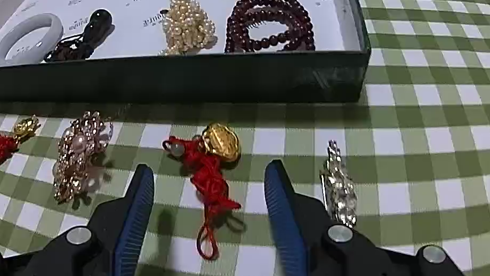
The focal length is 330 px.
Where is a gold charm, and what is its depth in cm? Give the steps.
Location: (219, 147)
Endpoints: (204, 130), (240, 153)
Apparent span = √((240 − 204)² + (153 − 130)²) = 43 px
True span ≈ 2.0 cm
Distance = focal length × true span ÷ apparent span = 330 × 2.0 ÷ 43 = 15.3 cm
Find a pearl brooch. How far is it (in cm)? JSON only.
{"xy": [81, 154], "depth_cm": 14.8}
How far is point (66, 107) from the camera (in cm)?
19.4
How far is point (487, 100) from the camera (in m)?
0.133
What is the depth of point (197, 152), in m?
0.142
